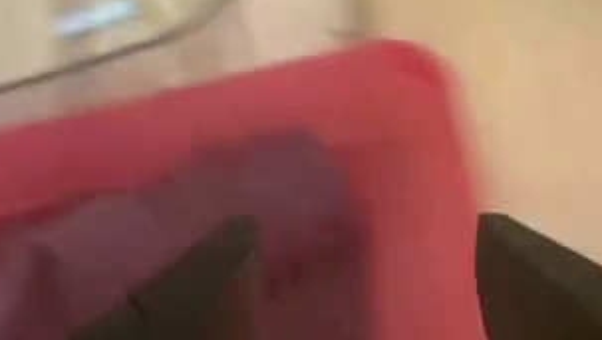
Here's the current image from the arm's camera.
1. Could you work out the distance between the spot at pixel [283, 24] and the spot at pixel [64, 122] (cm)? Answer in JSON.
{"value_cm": 10.7}
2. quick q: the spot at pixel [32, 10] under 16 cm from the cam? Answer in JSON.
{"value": false}
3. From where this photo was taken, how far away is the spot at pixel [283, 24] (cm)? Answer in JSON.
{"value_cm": 27.3}
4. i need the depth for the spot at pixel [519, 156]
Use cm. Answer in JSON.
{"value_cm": 24.8}
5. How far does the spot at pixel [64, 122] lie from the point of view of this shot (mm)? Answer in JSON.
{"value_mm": 205}
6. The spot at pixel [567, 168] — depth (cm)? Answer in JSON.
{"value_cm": 24.4}
